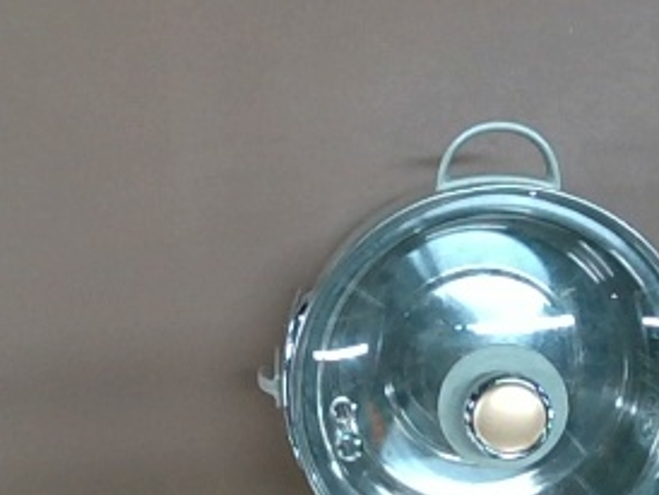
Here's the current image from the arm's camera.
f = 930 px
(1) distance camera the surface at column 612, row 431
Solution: about 0.580 meters
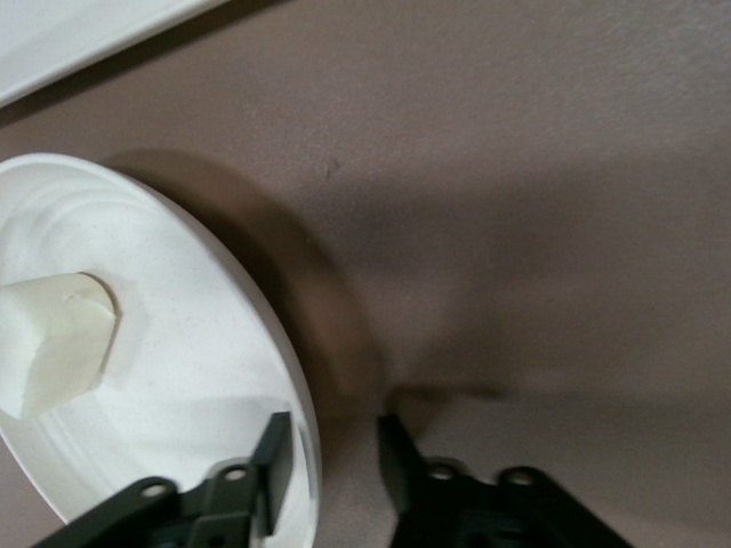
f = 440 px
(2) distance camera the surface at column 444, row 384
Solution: about 0.138 meters
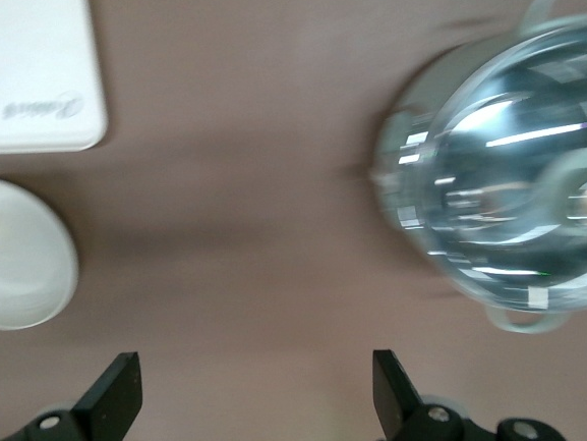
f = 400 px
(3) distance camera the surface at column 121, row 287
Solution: about 0.505 meters
